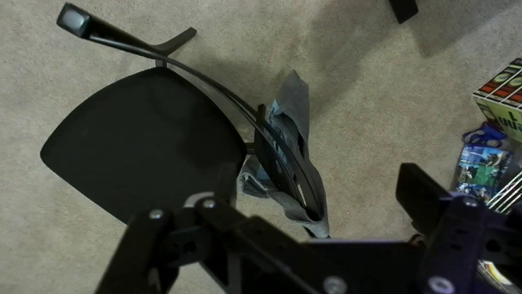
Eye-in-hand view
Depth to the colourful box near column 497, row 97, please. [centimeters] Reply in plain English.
Relative to the camera, the colourful box near column 497, row 97 sits at a depth of 120.6 centimeters.
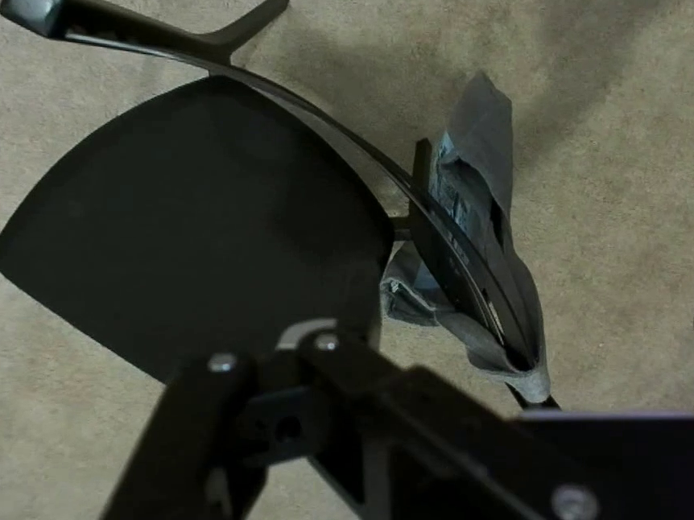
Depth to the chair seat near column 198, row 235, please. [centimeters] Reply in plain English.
Relative to the camera, the chair seat near column 198, row 235 sits at a depth of 78.2 centimeters.
